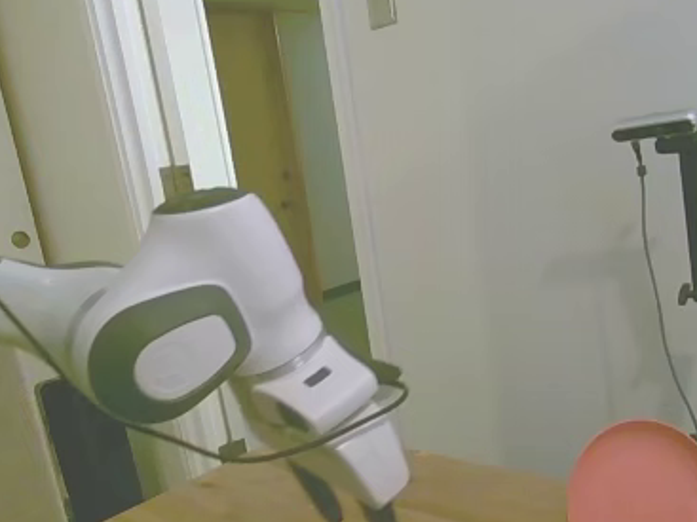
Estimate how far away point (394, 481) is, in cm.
57.3
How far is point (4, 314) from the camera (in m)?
0.531
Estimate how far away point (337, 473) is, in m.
0.600
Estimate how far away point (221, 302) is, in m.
0.502
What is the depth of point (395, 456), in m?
0.571
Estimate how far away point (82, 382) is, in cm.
49.9
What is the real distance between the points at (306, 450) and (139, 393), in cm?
17.7
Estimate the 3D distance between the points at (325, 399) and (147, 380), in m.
0.126
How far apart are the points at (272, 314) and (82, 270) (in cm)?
15.7
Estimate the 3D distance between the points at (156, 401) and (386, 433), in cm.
16.9
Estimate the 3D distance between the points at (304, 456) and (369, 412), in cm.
10.5
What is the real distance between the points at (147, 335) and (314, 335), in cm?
13.6
